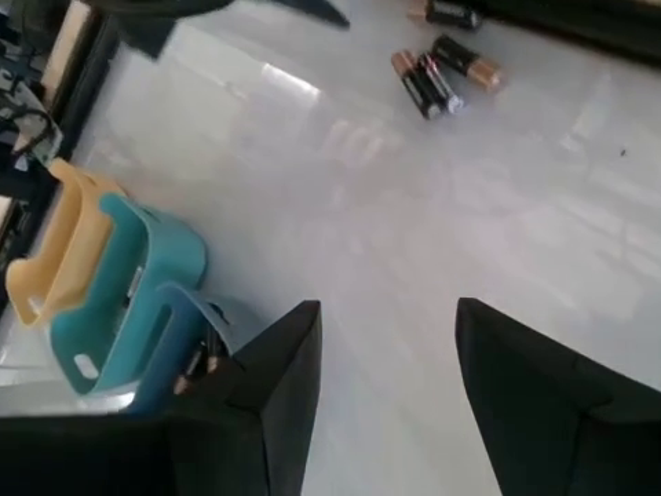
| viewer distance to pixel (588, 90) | 0.223 meters |
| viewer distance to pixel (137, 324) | 0.334 meters |
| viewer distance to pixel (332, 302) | 0.302 meters |
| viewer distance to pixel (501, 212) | 0.242 meters |
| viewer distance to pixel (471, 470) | 0.232 meters |
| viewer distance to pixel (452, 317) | 0.250 meters |
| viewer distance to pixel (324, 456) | 0.288 meters |
